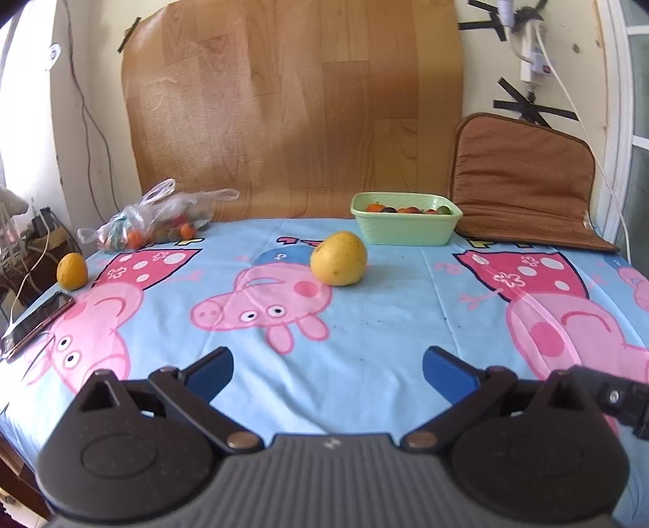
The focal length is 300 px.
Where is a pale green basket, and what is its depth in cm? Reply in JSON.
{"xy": [406, 229], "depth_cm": 42.5}
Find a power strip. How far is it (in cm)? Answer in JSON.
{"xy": [536, 60], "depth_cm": 34.8}
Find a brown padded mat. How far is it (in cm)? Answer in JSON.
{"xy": [523, 178], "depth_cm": 51.5}
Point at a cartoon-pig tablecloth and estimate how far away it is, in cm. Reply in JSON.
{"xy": [385, 309], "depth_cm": 30.8}
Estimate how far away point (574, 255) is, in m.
0.390
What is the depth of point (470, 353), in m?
0.244
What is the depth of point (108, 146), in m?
0.585
